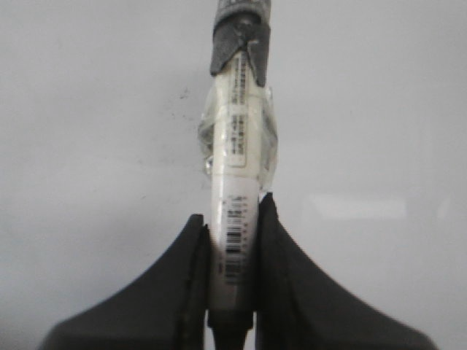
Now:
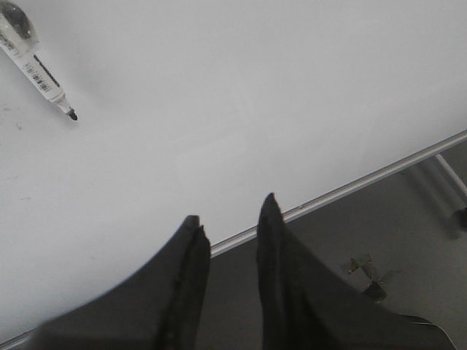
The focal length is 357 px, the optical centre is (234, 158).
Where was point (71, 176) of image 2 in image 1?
hidden
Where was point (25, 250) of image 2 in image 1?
hidden
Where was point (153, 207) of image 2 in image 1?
hidden
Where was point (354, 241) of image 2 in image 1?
out of view
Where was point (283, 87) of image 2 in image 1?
out of view
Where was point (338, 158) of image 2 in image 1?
out of view
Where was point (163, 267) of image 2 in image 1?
on the gripper
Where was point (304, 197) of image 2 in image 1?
out of view
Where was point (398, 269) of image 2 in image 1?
out of view
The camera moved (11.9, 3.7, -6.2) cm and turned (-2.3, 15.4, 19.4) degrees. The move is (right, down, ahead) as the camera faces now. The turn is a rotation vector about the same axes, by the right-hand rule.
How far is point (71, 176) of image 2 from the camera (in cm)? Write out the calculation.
In image 1: hidden, so can't triangulate
Estimated depth: about 33.4 cm
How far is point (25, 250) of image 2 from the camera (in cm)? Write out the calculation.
In image 1: hidden, so can't triangulate
Estimated depth: about 35.4 cm
